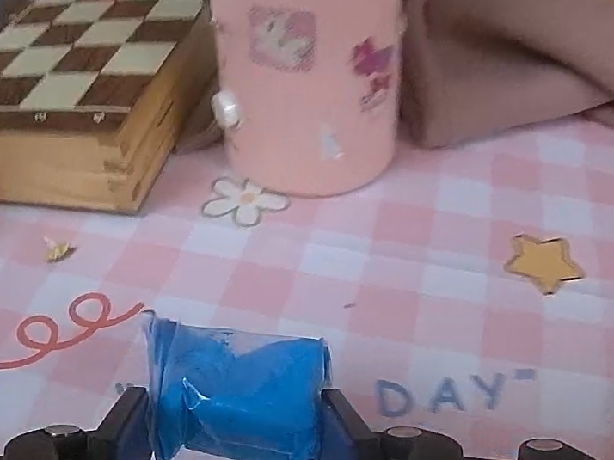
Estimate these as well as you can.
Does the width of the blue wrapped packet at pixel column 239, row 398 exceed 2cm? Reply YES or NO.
YES.
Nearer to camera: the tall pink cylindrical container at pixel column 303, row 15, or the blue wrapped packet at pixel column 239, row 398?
The blue wrapped packet.
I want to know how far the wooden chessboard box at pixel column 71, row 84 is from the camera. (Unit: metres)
0.305m.
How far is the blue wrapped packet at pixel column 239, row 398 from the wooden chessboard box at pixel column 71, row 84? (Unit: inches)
8.7in.
